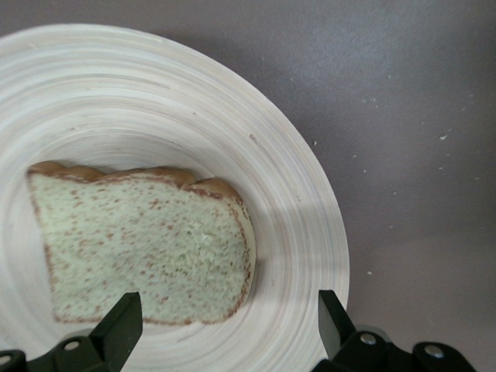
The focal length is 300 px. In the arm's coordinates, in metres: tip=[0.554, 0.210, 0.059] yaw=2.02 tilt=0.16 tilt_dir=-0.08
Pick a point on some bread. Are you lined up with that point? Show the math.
Bread: pixel (146, 248)
Going straight down, the gripper lands at: (236, 268)
Error right in the picture ~ -0.059 m
Error up in the picture ~ 0.012 m
Picture right, in the arm's axes = (cos(yaw), sin(yaw)) = (cos(2.02), sin(2.02)) = (-0.434, 0.901)
Picture up, in the arm's axes = (-sin(yaw), cos(yaw)) = (-0.901, -0.434)
Move = error right * picture right + error up * picture up = -0.059 * (-0.434, 0.901) + 0.012 * (-0.901, -0.434) = (0.015, -0.058) m
Target = tip + move = (0.554, 0.210) + (0.015, -0.058) = (0.569, 0.152) m
Distance to move = sqrt(0.015**2 + (-0.058)**2) = 0.060 m
Lined up (within 0.02 m)? 0.060 >= 0.02, so no
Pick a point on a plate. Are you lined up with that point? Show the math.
Plate: pixel (310, 232)
Going straight down, the gripper lands at: (236, 268)
Error right in the picture ~ 0.045 m
Error up in the picture ~ 0.027 m
Picture right, in the arm's axes = (cos(yaw), sin(yaw)) = (cos(2.02), sin(2.02)) = (-0.434, 0.901)
Picture up, in the arm's axes = (-sin(yaw), cos(yaw)) = (-0.901, -0.434)
Move = error right * picture right + error up * picture up = 0.045 * (-0.434, 0.901) + 0.027 * (-0.901, -0.434) = (-0.044, 0.029) m
Target = tip + move = (0.554, 0.210) + (-0.044, 0.029) = (0.510, 0.239) m
Distance to move = sqrt((-0.044)**2 + 0.029**2) = 0.053 m
Lined up (within 0.02 m)? 0.053 >= 0.02, so no
